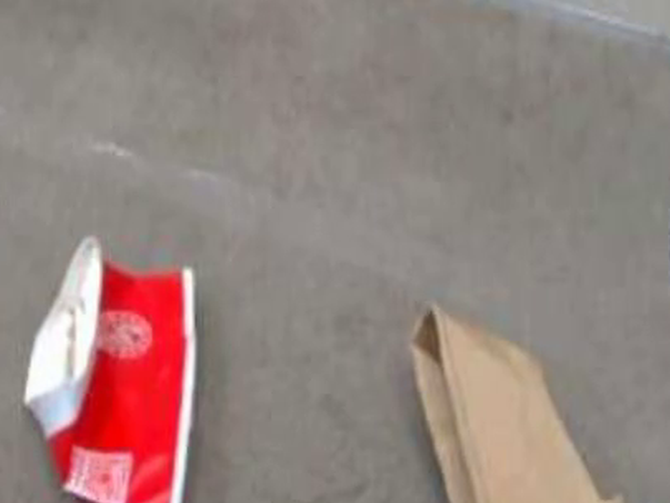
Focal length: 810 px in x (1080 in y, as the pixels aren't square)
Quick one: depth of the red-and-white wrapper located at (116, 399) (mm)? Use a full sentence.

As far as I can tell, the red-and-white wrapper located at (116, 399) is 492 millimeters from the camera.

Estimate depth: point (545, 230). Give it in mm. Use a full sentence.

From the viewpoint of this photo, point (545, 230) is 716 millimeters away.

Tell me the distance from the camera to point (14, 138). Give it in mm. Use a full sentence.

The range from the camera to point (14, 138) is 677 millimeters.

Tell me how far it is between the red-and-white wrapper located at (116, 399) and point (545, 230). Give it in mm. Use a full sentence.

Measured in 3D, the distance from the red-and-white wrapper located at (116, 399) to point (545, 230) is 396 millimeters.

Figure out the depth difference between point (502, 219) and the closer point (439, 402)
Give it in mm. Use a full sentence.

Seen from the camera, point (502, 219) lies further off than point (439, 402) by about 196 millimeters.

Check which of point (467, 114) and point (480, 419) is farther from the camera. Use a full sentence.

In terms of distance to the camera, between point (467, 114) and point (480, 419) the larger belongs to point (467, 114).

